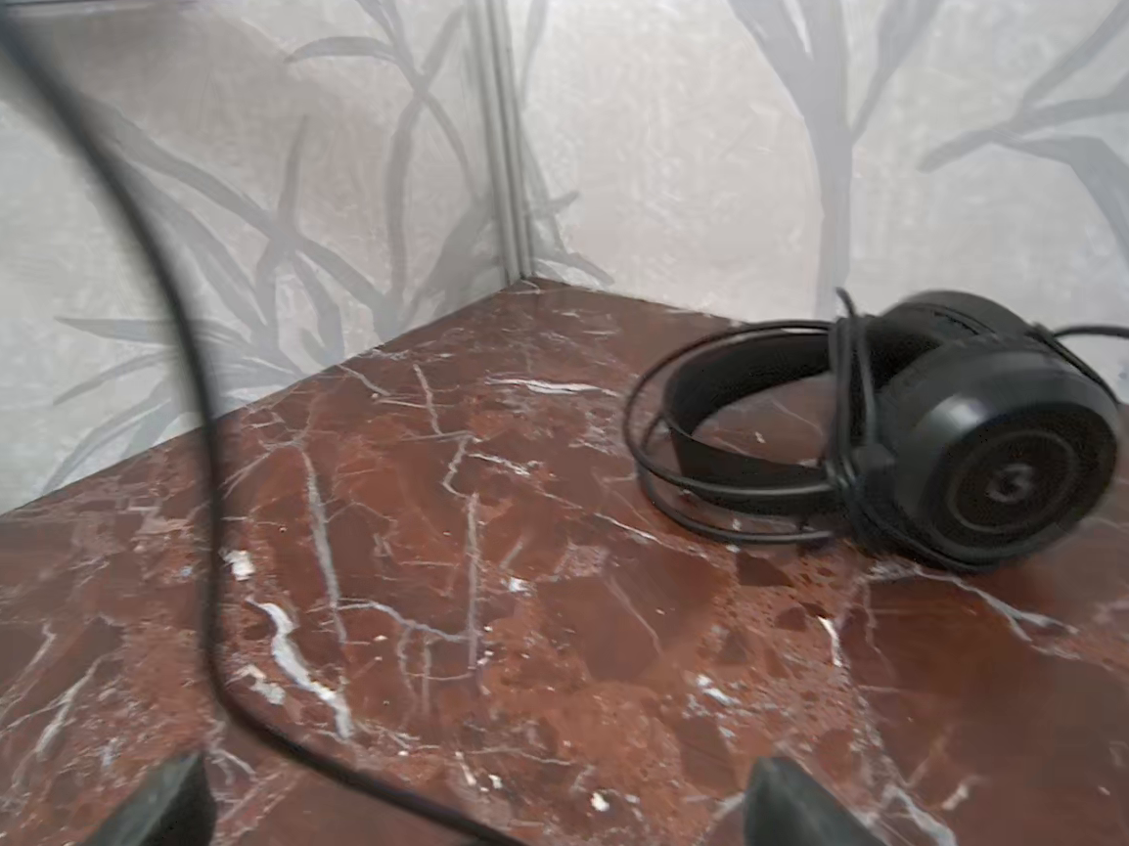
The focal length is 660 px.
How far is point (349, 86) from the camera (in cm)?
69.8
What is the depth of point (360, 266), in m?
0.759
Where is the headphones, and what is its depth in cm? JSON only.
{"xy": [970, 450], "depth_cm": 28.9}
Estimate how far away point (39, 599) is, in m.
0.432
